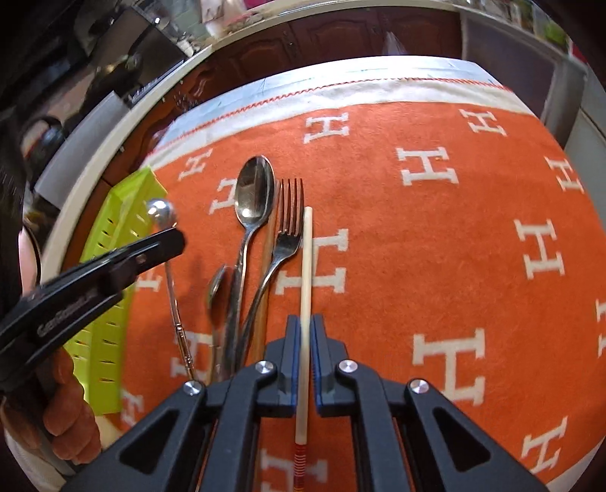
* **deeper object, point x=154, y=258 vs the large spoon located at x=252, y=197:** The large spoon located at x=252, y=197
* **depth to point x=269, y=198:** 17.5 centimetres
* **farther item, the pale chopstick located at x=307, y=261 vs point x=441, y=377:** The pale chopstick located at x=307, y=261
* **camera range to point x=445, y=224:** 13.3 centimetres
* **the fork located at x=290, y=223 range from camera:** 16.6 centimetres
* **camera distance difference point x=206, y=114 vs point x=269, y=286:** 19.8 centimetres
